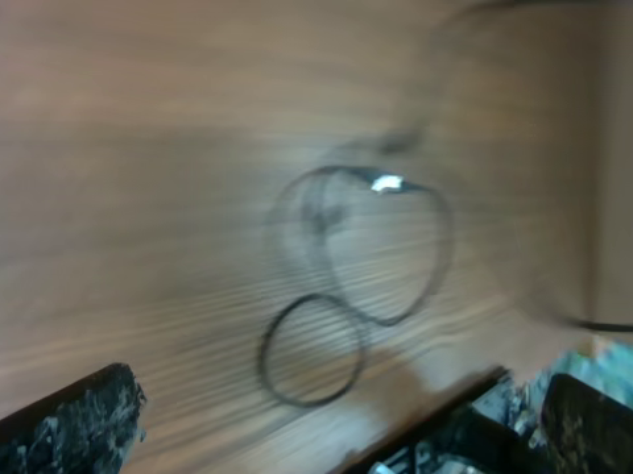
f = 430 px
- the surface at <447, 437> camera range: 20.5 inches
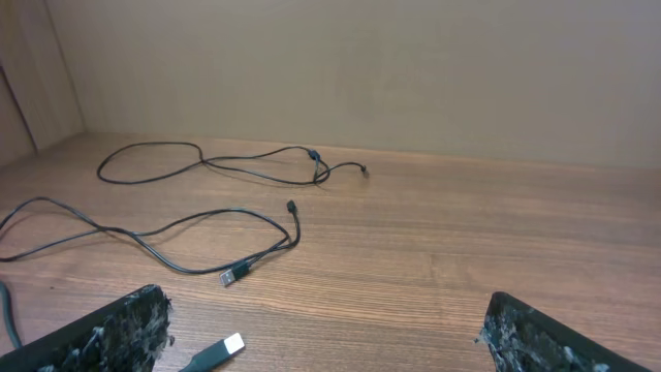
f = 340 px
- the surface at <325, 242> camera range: 15.1 inches
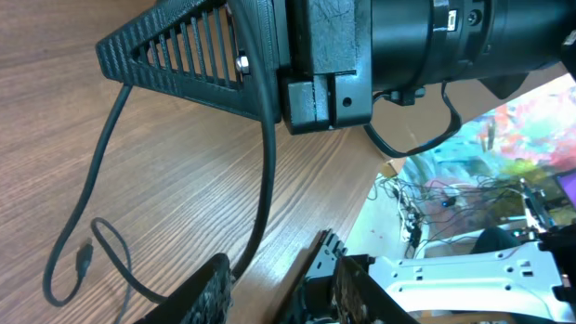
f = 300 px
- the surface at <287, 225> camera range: 22.3 inches
